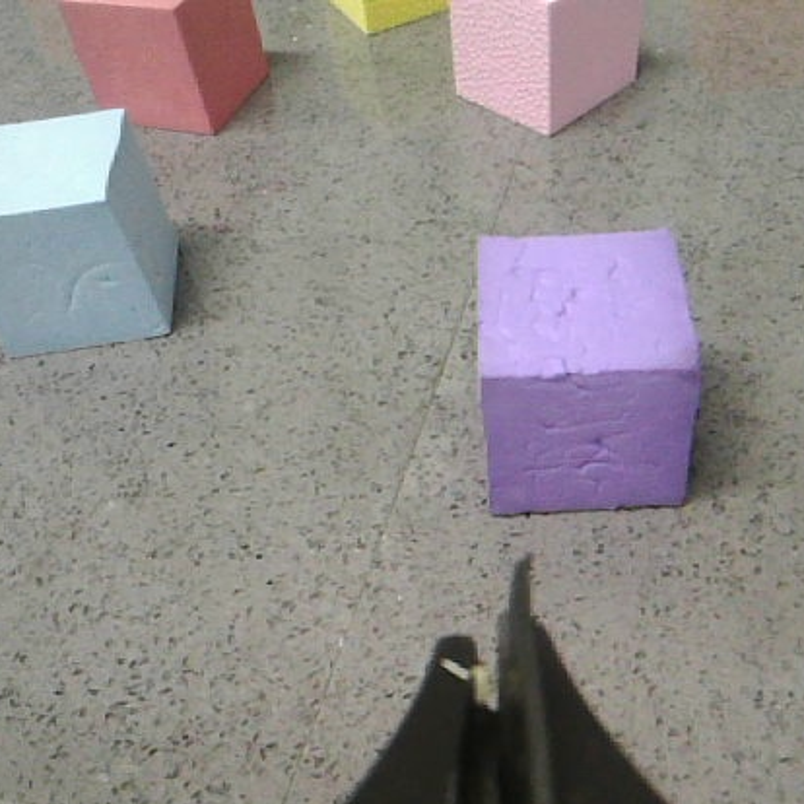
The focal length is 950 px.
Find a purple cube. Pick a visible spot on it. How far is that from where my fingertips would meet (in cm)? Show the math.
Where the fingertips would meet: at (501, 706), depth ≈ 11.7 cm
Purple cube: at (589, 348), depth ≈ 25.2 cm
Ahead = object depth − fingertip depth = 25.2 − 11.7 = 13.5 cm
Right of the fingertips ≈ 2.7 cm
Down from the fingertips ≈ -5.7 cm
Distance = √(ahead² + right² + down²) = √(13.5² + 2.7² + (-5.7)²) = 14.9 cm
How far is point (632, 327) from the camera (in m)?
0.256
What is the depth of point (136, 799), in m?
0.241
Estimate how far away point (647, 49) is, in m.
0.474
